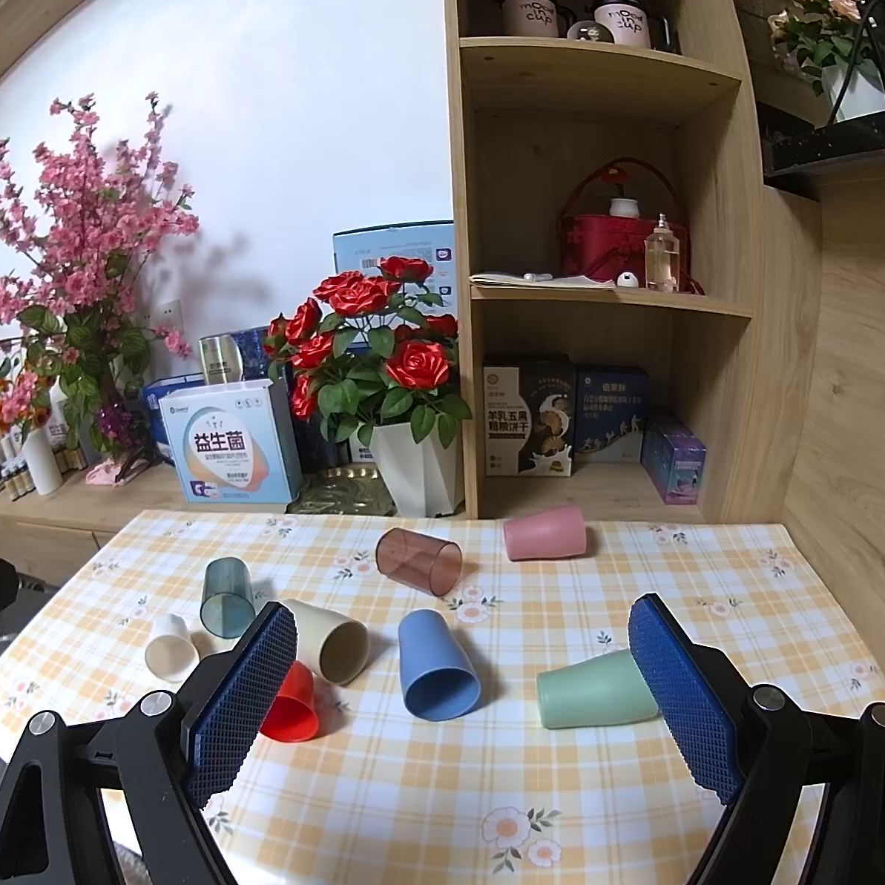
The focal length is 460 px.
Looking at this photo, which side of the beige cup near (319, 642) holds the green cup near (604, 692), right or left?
Right

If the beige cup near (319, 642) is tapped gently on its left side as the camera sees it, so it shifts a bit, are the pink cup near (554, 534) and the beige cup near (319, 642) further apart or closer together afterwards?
Closer together

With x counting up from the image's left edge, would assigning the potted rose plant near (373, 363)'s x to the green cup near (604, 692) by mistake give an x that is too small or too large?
Too small

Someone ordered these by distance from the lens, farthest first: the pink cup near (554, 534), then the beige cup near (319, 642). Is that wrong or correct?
Correct

